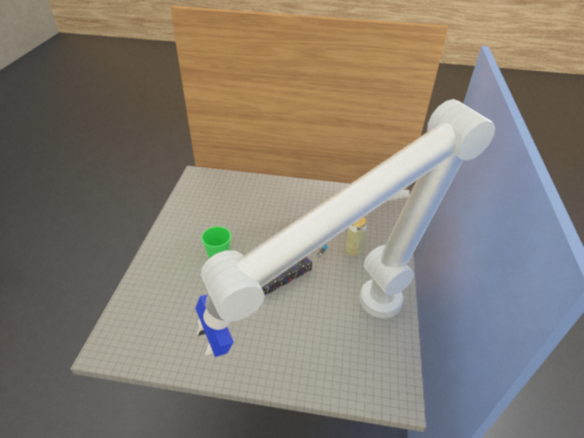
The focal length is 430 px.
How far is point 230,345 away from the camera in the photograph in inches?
35.00

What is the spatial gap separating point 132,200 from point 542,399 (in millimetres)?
2276

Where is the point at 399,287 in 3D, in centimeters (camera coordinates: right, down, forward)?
(28.5, 18.3, 114.3)

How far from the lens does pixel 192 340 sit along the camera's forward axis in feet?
3.758

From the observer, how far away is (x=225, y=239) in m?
1.343

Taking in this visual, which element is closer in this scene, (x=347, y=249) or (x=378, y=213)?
(x=347, y=249)

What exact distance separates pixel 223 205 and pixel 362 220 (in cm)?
52.2

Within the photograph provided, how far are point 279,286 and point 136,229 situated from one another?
138.8 centimetres

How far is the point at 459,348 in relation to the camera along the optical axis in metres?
1.131

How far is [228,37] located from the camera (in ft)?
4.790

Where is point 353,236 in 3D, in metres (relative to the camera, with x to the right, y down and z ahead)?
(0.189, 0.052, 1.320)

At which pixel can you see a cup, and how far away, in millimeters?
(216, 239), 1351 millimeters

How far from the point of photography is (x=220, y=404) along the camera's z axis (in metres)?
1.677

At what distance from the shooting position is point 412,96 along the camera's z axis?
149.9cm

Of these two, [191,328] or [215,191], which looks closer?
[191,328]

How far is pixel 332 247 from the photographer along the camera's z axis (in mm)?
1406

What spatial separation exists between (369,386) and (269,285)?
381 mm

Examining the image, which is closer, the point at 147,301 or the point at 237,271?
the point at 237,271

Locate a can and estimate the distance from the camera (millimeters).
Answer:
(355,237), 1321 millimeters
